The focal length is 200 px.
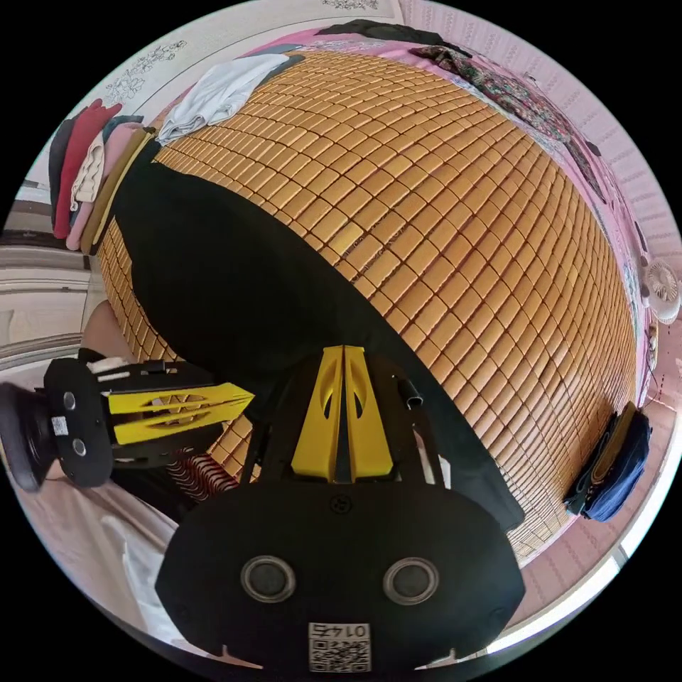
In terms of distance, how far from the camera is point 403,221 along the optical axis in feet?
0.52

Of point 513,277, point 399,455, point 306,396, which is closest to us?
point 399,455

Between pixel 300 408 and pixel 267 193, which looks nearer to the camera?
pixel 300 408

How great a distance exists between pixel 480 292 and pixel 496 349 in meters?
0.06

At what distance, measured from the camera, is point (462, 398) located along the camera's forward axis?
174 millimetres

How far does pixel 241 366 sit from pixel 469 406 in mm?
227

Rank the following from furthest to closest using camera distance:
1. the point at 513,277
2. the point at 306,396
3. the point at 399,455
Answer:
the point at 513,277
the point at 306,396
the point at 399,455

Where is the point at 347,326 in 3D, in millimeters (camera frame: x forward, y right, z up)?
(169, 3, 17)

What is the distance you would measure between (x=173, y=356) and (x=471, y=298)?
33.0 centimetres

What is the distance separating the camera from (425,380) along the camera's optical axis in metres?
0.17

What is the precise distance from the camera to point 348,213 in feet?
0.53

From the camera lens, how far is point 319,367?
3.88 inches

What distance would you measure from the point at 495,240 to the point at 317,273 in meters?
0.19

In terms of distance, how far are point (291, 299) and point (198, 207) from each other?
17.8 centimetres

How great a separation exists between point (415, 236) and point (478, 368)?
0.14 meters

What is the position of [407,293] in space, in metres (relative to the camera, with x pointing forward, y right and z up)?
(0.167, 0.057, 0.047)

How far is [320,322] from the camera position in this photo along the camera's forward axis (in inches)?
6.63

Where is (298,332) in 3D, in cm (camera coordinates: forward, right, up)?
(16.8, -3.8, 1.1)

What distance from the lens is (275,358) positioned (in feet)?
0.55

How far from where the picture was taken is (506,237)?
148mm

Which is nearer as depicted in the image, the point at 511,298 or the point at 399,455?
the point at 399,455

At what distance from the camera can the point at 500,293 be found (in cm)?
15.8

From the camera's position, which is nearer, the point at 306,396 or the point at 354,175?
the point at 306,396
